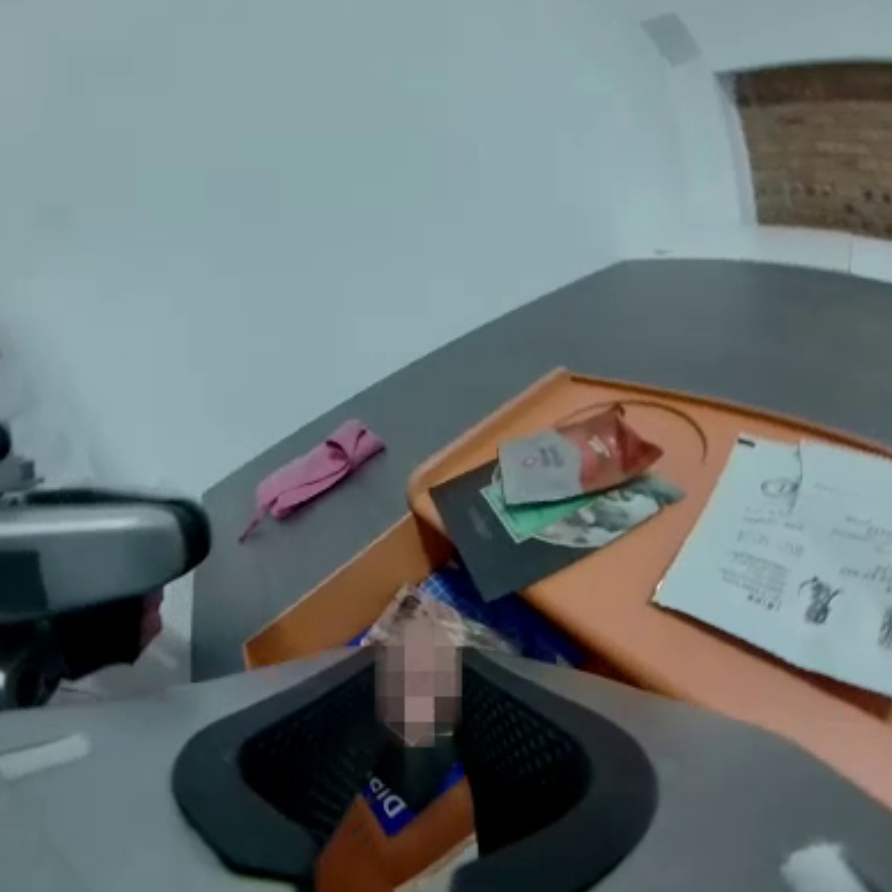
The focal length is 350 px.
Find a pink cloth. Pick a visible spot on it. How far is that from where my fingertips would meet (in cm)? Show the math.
Where the fingertips would meet: pixel (405, 645), depth ≈ 10.7 cm
Pink cloth: pixel (352, 444), depth ≈ 38.5 cm
Forward = object depth − fingertip depth = 38.5 − 10.7 = 27.8 cm
Right of the fingertips ≈ -7.7 cm
Down from the fingertips ≈ -9.5 cm
Distance = √(forward² + right² + down²) = √(27.8² + (-7.7)² + (-9.5)²) = 30.4 cm
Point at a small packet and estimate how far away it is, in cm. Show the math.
Position in the image: (589, 456)
Edge pixels: (501, 484), (638, 437)
Span in the image = √((638 − 501)² + (484 − 437)²) = 145 px
True span ≈ 6.7 cm
Depth = focal length × true span / span in the image = 350 × 6.7 / 145 = 16.2 cm
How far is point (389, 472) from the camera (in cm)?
36.0
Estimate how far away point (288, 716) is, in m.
0.061
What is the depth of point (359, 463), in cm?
38.8
